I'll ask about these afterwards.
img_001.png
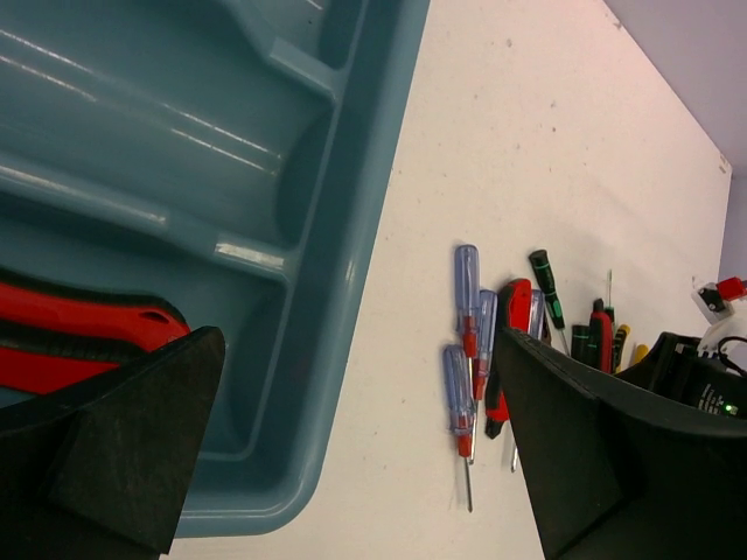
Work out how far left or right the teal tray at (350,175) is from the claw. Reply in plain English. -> The sideways correction needed to align the end effector with the teal tray at (350,175) is 9 millimeters to the left.
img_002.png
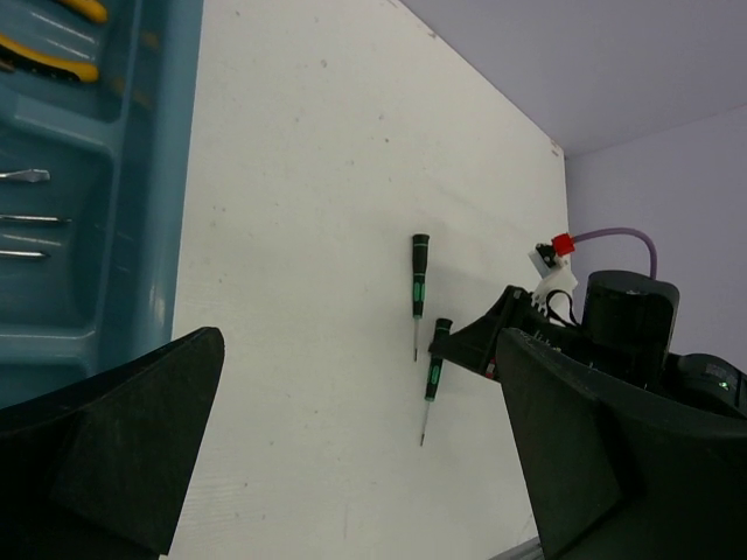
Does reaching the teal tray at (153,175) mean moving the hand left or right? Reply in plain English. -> The teal tray at (153,175) lies to the gripper's left.
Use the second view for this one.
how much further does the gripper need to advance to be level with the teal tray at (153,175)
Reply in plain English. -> Along the tool axis, the teal tray at (153,175) sits beyond the tool tip by 115 millimeters.
